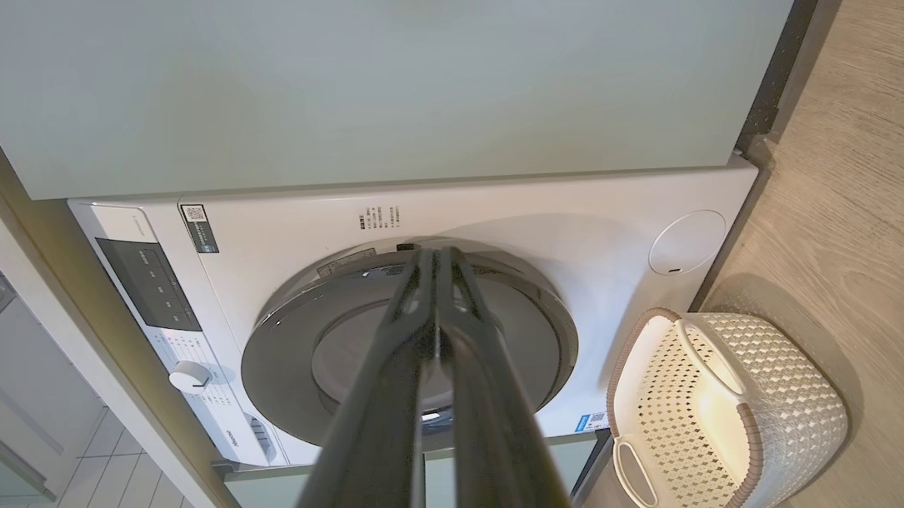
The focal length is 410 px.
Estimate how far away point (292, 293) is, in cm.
46.3
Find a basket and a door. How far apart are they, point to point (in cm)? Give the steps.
Basket: pixel (791, 409), depth ≈ 39.8 cm
Door: pixel (310, 326), depth ≈ 51.1 cm
Offset in the image plane ≈ 52.3 cm
Depth offset = 51.1 - 39.8 = 11.3 cm
Total distance = √(offset in the image plane² + depth offset²) = √(52.3² + 11.3²) = 53.5 cm
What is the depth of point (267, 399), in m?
0.58
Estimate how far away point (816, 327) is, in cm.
45.3
